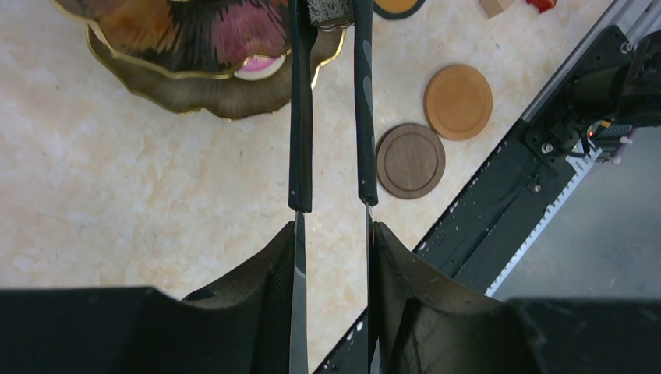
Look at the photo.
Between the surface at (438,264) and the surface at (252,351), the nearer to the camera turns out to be the surface at (252,351).
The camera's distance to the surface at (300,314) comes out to 126 mm.
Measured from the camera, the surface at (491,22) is 407 mm away.
